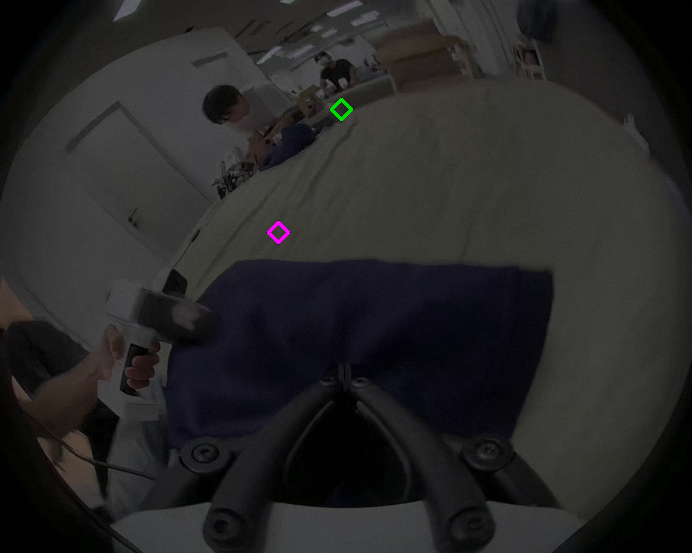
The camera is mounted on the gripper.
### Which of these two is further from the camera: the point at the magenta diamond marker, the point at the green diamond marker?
The point at the green diamond marker.

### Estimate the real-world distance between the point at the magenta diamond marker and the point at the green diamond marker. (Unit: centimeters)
74 centimetres.

